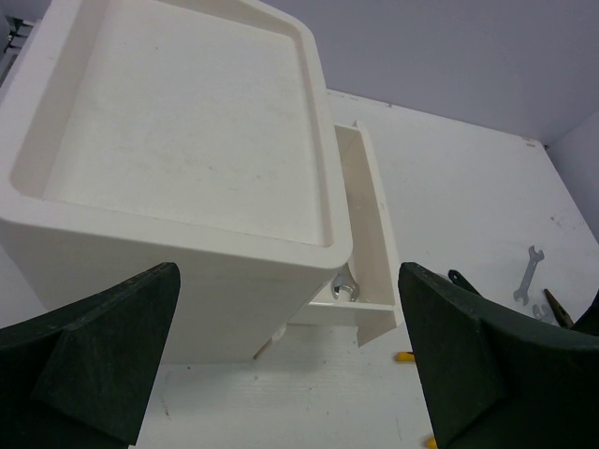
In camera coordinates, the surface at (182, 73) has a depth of 0.274 m.
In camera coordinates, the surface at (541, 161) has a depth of 0.872 m.
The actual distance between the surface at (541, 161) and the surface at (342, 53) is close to 0.563 m.
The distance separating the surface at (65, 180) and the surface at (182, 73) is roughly 0.124 m.
